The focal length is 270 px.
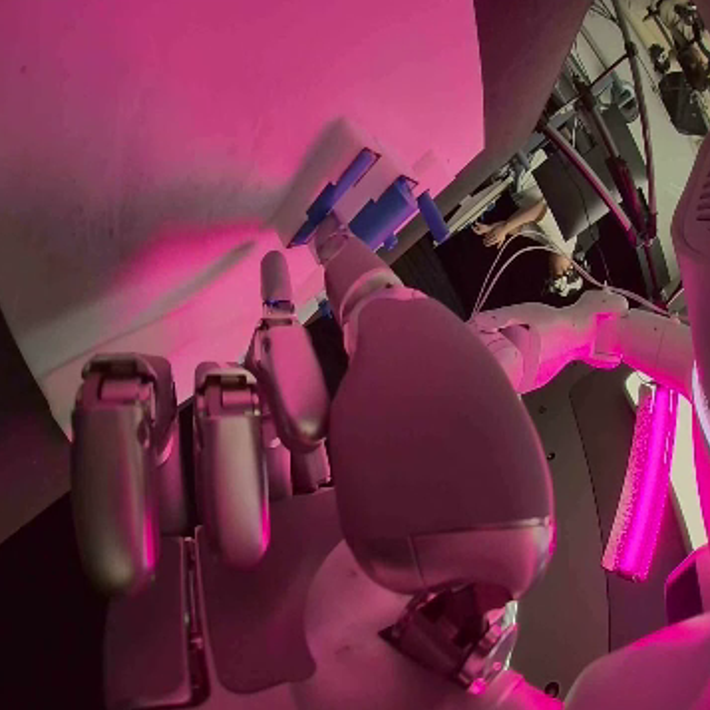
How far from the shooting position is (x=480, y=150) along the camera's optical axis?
0.28 metres

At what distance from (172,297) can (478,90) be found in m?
0.21

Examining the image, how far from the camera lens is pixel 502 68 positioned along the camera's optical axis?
12.8 cm

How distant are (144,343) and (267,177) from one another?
3.73 inches

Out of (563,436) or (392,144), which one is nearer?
(392,144)

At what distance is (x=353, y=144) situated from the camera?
0.09 meters

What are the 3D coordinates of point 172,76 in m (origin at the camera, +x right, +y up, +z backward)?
(-0.037, 0.046, -0.035)

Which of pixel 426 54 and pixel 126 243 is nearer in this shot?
pixel 126 243

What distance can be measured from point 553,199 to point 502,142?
1.05 metres

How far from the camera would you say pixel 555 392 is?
7.226 feet

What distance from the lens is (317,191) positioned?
0.11 m

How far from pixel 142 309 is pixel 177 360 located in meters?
0.09

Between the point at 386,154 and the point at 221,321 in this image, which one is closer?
the point at 386,154

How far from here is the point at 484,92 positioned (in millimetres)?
144

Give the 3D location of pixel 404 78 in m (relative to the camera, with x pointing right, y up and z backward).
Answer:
(0.023, 0.091, -0.087)

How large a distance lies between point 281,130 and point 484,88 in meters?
0.16

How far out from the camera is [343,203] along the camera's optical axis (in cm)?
12.5

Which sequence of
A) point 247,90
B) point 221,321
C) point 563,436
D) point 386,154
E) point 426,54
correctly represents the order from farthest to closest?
point 563,436 > point 221,321 > point 386,154 > point 426,54 > point 247,90

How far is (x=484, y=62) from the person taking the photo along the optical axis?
0.11m

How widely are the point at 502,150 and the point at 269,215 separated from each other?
461 millimetres

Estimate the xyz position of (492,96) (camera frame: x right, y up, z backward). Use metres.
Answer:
(0.115, 0.163, -0.161)

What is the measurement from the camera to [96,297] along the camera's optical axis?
2.51 inches

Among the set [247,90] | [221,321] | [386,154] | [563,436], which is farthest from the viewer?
[563,436]
